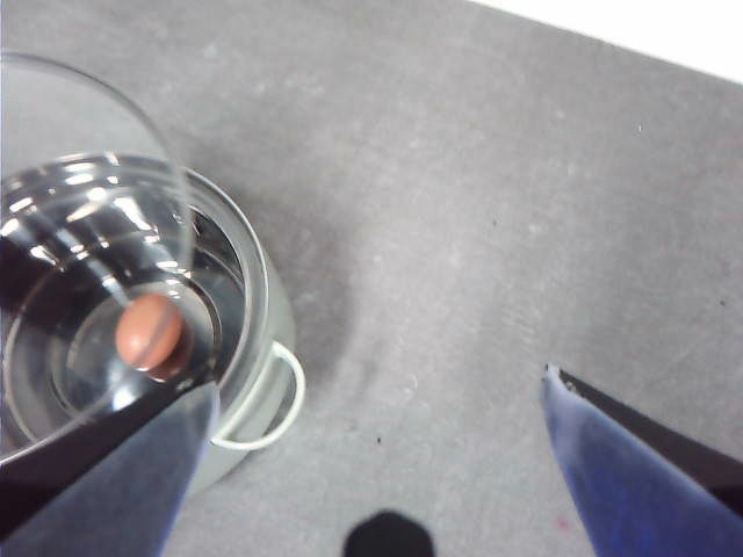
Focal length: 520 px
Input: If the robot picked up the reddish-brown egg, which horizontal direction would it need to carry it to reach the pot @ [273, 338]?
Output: Right.
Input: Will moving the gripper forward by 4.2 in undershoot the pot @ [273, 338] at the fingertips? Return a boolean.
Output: True
